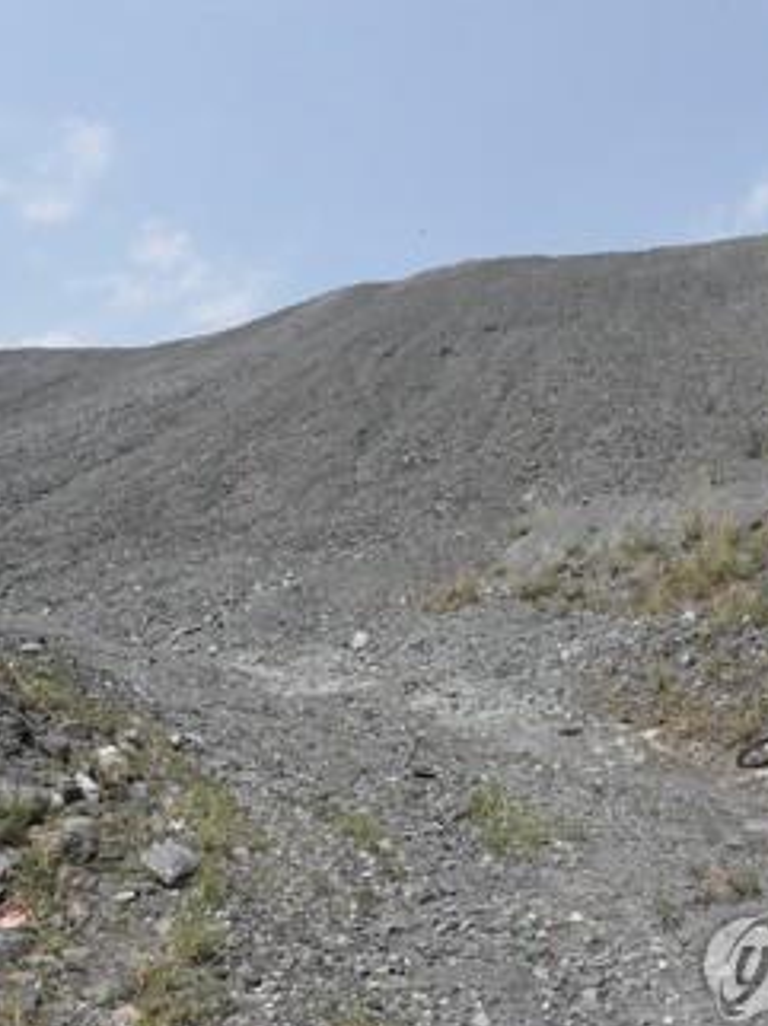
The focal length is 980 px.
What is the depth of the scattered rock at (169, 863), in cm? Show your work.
Edge pixels: (152, 843), (188, 880)
Real span ≈ 21.7 cm
Apparent span = sqrt((188 - 152)^2 + (880 - 843)^2) = 52 px
Depth = focal length * real span / apparent span = 980 * 21.7 / 52 = 409.0 cm
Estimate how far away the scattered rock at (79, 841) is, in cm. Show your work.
Edge pixels: (79, 815), (79, 862)
Real span ≈ 19.9 cm
Apparent span = 862 - 815 = 47 px
Depth = focal length * real span / apparent span = 980 * 19.9 / 47 = 414.9 cm
